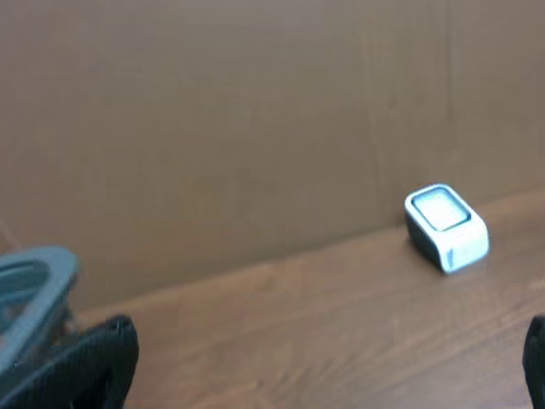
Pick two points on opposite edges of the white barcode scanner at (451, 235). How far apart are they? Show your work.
Real size ≈ 14.9 cm
Opposite edges: (410, 194), (477, 261)
Apparent size = √((477 - 410)² + (261 - 194)²) = 95 px
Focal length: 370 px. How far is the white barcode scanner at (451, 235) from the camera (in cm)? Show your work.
Depth = focal length × real size / apparent size = 370 × 14.9 / 95 = 58.0 cm
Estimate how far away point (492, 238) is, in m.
0.629
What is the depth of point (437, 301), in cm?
53.2
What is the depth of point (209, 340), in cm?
55.5
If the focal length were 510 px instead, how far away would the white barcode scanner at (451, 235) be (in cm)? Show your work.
Depth = focal length × real size / apparent size = 510 × 14.9 / 95 = 80.0 cm
